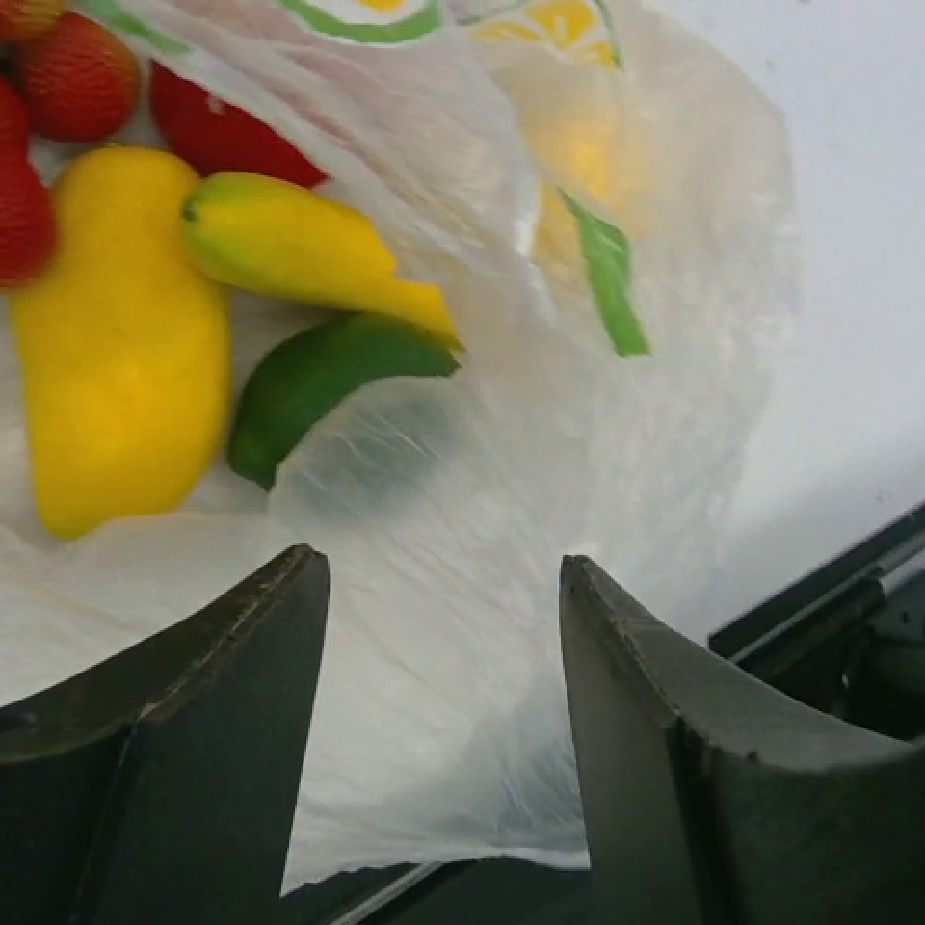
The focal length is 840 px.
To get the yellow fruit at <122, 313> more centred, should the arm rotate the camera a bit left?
Yes
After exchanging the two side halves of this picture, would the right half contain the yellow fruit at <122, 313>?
Yes
